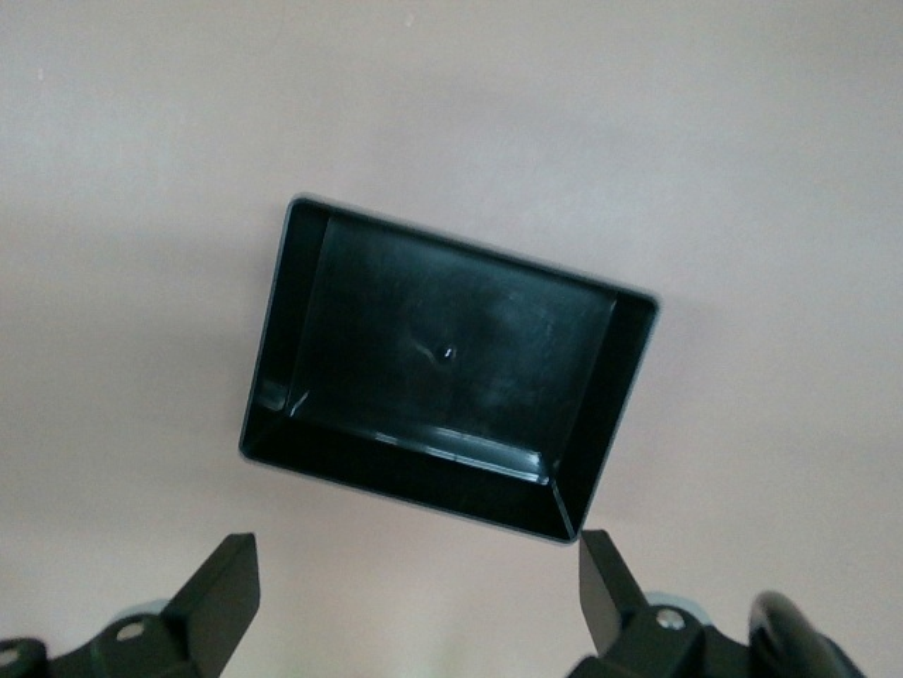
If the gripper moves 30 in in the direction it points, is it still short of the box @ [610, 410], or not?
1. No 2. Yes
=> 1.
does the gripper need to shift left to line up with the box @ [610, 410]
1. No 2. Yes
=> 1.
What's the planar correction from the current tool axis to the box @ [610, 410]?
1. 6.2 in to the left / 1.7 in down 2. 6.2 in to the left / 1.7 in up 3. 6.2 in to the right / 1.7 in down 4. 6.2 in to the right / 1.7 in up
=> 3.
